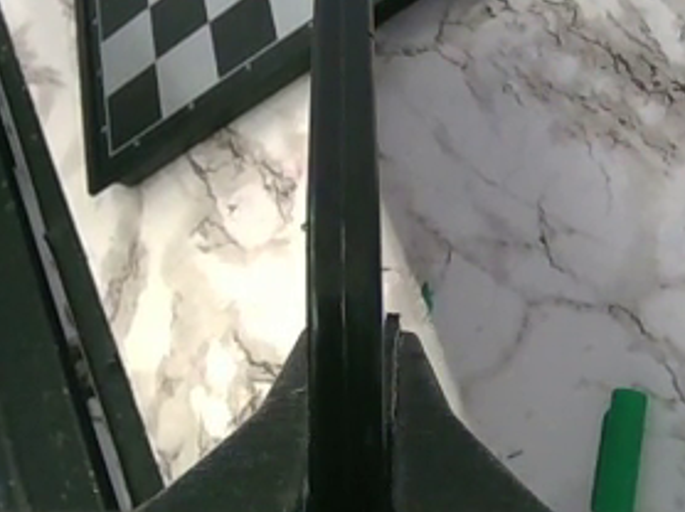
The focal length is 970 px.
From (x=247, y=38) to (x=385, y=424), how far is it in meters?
0.35

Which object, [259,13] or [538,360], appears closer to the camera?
[538,360]

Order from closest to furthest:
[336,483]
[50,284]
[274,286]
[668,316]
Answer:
[336,483] → [668,316] → [274,286] → [50,284]

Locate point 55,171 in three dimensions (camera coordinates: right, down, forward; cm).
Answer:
(-15.4, -4.6, 53.2)

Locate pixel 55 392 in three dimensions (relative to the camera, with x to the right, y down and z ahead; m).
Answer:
(-0.137, 0.065, 0.475)

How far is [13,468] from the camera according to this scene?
476mm

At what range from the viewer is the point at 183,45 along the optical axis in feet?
1.50

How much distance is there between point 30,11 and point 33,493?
0.30 metres

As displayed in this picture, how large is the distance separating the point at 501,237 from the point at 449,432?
25.2 cm

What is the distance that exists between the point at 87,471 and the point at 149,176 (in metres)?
0.14

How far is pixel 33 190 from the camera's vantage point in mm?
542

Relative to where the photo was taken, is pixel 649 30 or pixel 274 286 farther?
pixel 274 286

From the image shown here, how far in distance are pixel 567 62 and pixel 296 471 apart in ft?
0.94

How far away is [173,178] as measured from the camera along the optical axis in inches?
18.45

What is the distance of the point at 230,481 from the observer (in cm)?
9.1

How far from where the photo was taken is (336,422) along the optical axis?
0.304 feet

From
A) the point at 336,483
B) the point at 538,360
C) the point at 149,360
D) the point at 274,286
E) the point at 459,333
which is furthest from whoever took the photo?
the point at 149,360

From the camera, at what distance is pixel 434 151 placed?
1.237 ft

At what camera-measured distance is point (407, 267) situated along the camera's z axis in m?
0.37

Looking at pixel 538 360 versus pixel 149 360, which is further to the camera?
pixel 149 360

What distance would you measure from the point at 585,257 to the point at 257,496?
10.06 inches

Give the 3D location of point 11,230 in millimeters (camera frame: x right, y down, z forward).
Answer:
(-179, -14, 536)

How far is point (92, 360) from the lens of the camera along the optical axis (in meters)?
0.47
